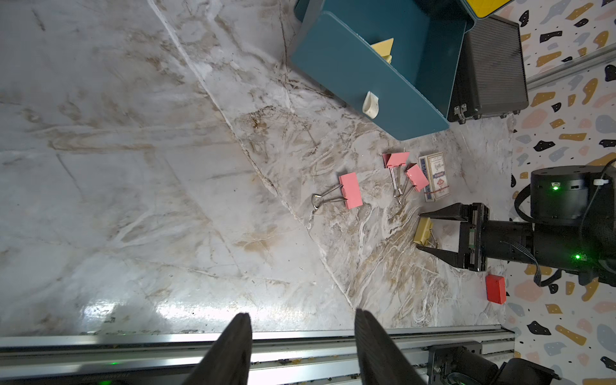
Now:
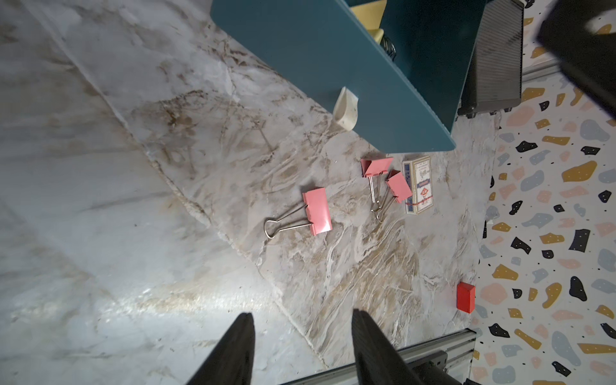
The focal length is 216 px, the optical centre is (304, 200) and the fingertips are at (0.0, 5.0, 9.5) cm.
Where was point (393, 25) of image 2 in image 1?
[401, 54]
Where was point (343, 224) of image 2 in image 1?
[371, 205]
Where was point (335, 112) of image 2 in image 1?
[364, 107]
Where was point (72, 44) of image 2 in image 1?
[208, 82]
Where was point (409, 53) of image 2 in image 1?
[413, 70]
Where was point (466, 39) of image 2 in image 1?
[452, 56]
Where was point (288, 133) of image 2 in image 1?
[326, 133]
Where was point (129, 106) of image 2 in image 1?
[233, 117]
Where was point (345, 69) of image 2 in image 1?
[368, 81]
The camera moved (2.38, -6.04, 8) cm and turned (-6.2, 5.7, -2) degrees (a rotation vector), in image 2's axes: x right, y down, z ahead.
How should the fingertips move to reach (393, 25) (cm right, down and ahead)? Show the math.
In image 1: (401, 54)
Lens distortion: small
Without the rotation = (401, 54) rotated by (6.2, -5.7, 2) degrees = (388, 28)
Parallax in x = 388 - 393 = -5 px, too small to triangulate
Depth: about 21.2 cm
Right of the camera: about 8.8 cm
Down from the camera: about -16.1 cm
Offset = (right, down, depth) - fingertips = (8.8, -16.1, 21.2) - (0.0, 5.0, 9.5) = (8.8, -21.1, 11.7) cm
Between the fingers? no
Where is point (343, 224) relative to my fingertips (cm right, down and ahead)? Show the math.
In image 1: (371, 205)
Lens distortion: small
Without the rotation = (371, 205) rotated by (6.2, -5.7, 2) degrees = (348, 184)
Parallax in y = 184 - 224 = -40 px
Pixels from centre = 184 - 200 = -16 px
Depth = (focal length * move down - pixels from centre * move ahead) / parallax = (216 * (-6.04) - (-16) * 8) / (-40) = (-1304.64 - (-128)) / (-40) = -1176.64 / (-40) = 29.4 cm
Right of the camera = (x - centre x) * depth / focal length = (343 - 304) * 29.4 / 216 = 5.3 cm
Down from the camera = (y - centre y) * depth / focal length = (224 - 200) * 29.4 / 216 = 3.3 cm
Offset = (right, down, depth) - fingertips = (5.3, 3.3, 29.4) - (0.0, 5.0, 9.5) = (5.3, -1.7, 19.9) cm
Between the fingers? no
